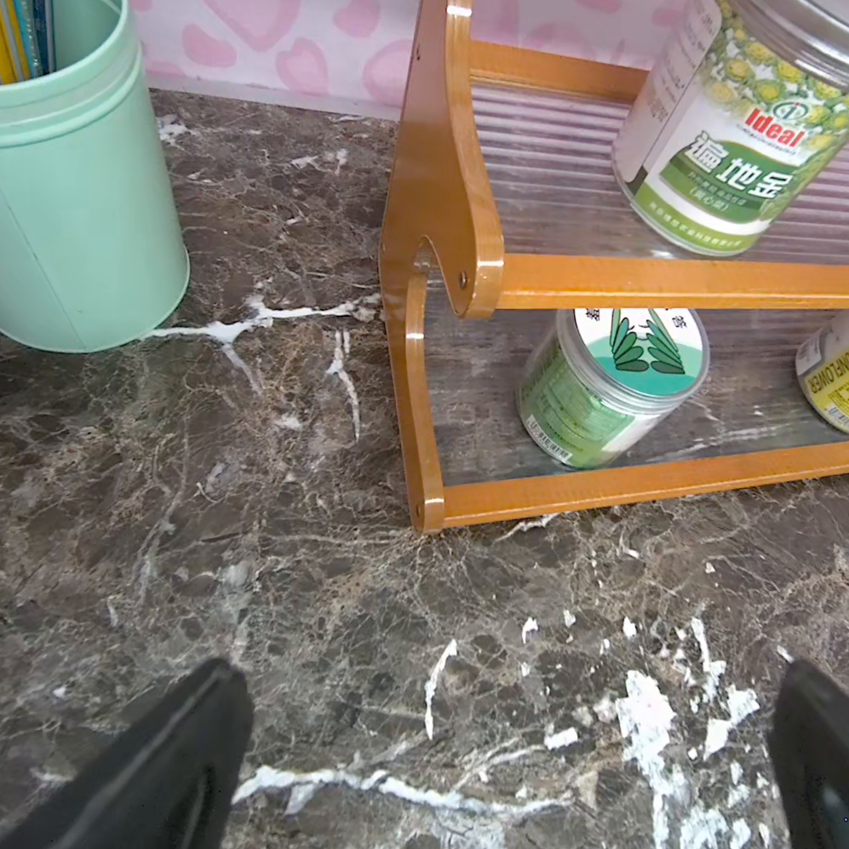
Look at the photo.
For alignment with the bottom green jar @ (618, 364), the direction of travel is right.
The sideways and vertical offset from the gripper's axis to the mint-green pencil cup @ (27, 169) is 182 millimeters left and 52 millimeters up.
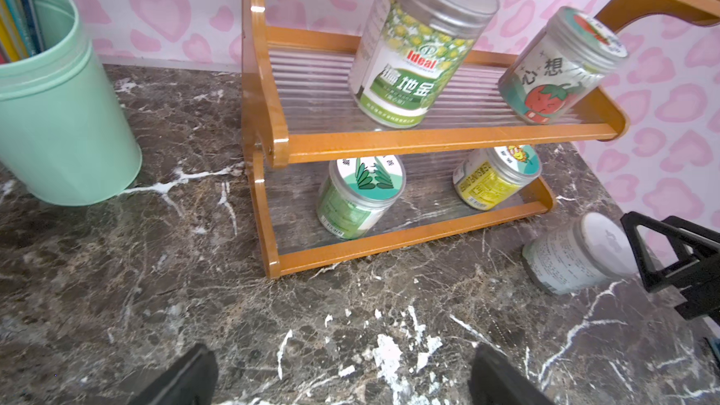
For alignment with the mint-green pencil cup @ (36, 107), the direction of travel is left.
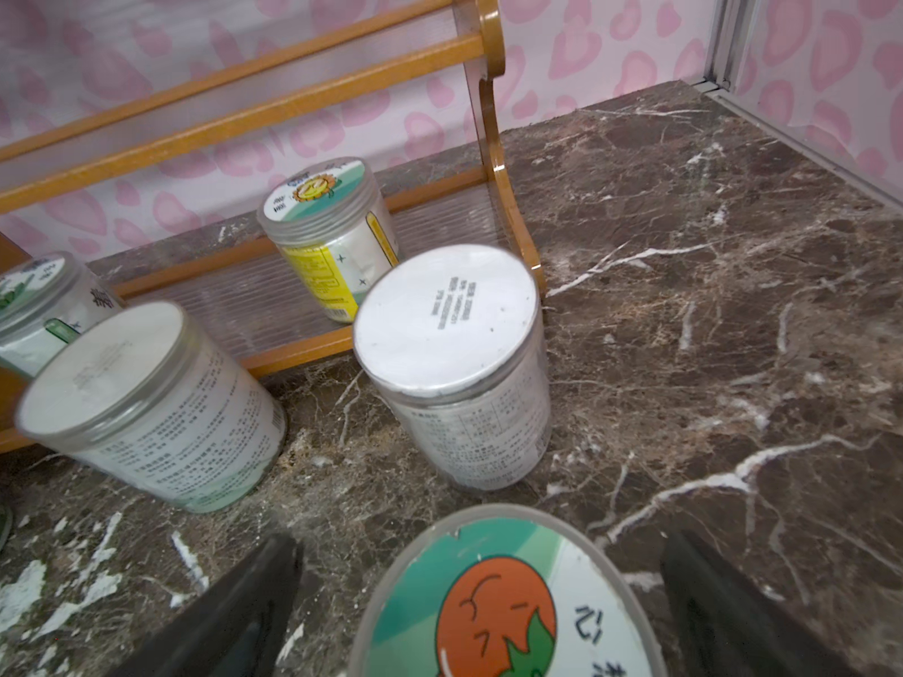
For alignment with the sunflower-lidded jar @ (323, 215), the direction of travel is left.
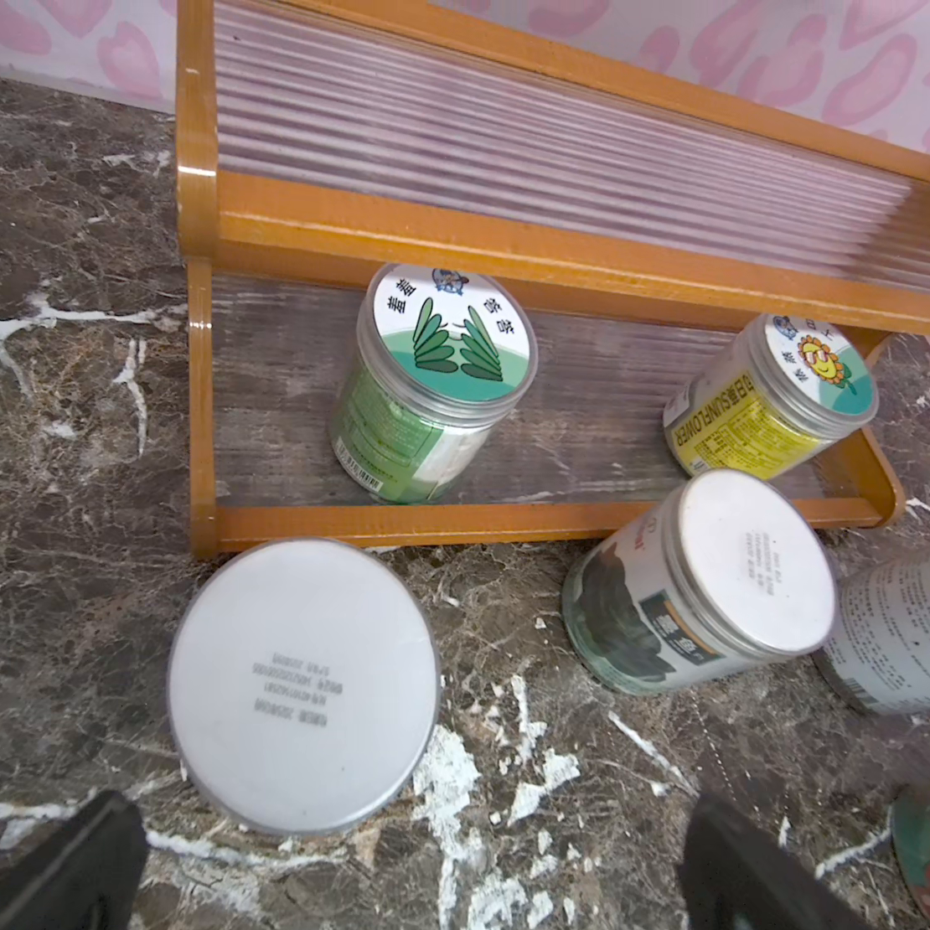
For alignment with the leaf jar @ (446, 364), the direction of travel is right.
